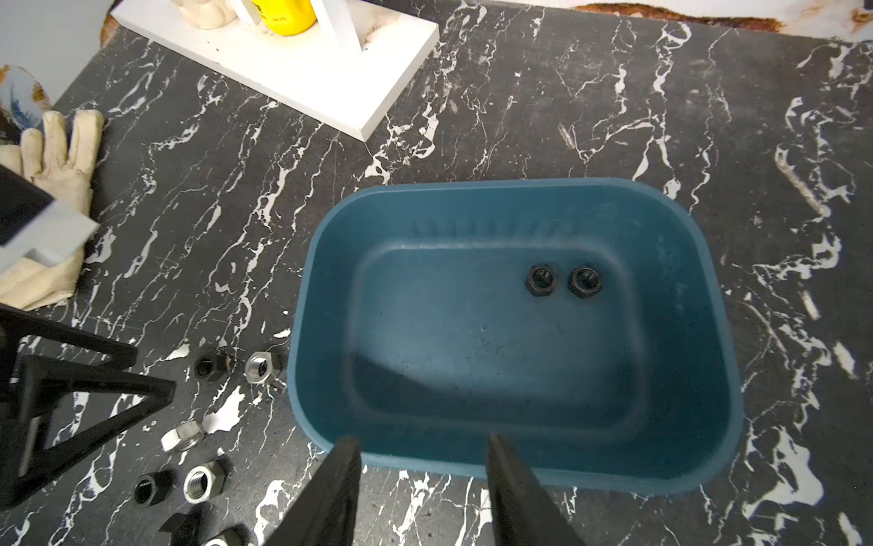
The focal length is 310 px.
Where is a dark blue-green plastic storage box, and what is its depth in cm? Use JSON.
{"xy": [471, 185], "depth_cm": 20.9}
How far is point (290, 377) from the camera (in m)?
0.185
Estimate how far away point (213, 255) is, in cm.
30.3
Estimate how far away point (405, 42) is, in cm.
33.6
